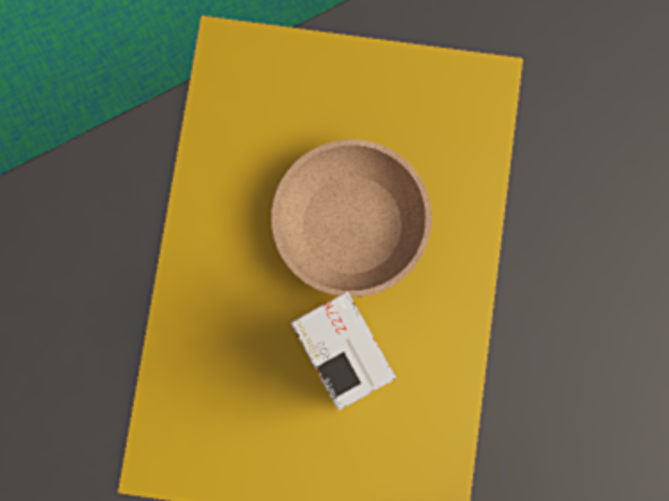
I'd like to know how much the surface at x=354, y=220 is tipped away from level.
0°
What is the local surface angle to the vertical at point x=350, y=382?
90°
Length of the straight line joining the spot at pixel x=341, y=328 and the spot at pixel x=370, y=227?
14.0 cm
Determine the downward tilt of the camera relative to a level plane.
81°
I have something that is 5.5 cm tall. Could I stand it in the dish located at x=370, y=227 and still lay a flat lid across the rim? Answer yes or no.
no
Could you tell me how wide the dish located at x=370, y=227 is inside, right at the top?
11.1 cm
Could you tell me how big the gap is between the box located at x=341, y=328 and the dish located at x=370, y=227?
0.5 cm
